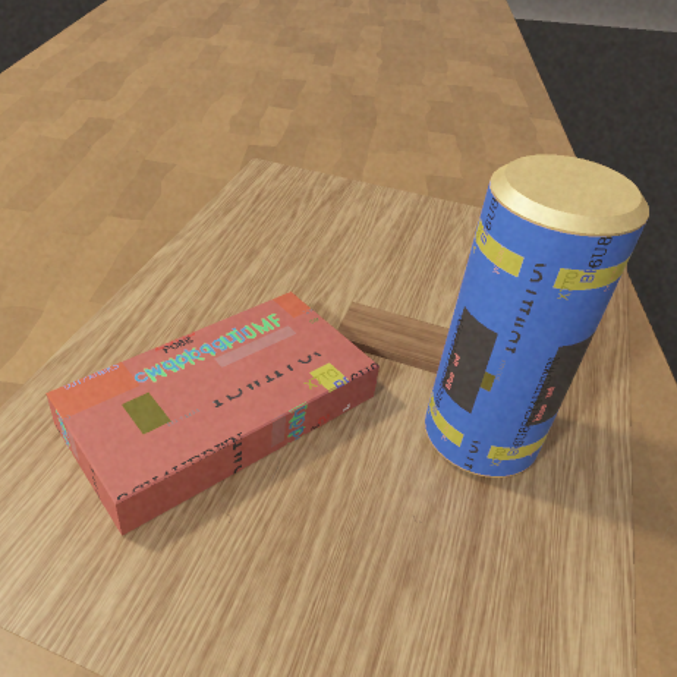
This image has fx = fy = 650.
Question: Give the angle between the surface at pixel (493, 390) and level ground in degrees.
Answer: 90

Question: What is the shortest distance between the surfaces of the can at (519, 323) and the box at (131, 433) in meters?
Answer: 0.027

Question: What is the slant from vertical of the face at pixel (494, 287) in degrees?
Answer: 0

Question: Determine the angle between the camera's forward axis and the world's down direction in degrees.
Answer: 49

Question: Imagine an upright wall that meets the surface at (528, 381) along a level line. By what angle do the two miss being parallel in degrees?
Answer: 0

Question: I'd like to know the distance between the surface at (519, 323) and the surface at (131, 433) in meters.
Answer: 0.161

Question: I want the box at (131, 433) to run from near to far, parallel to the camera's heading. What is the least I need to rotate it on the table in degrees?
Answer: 45

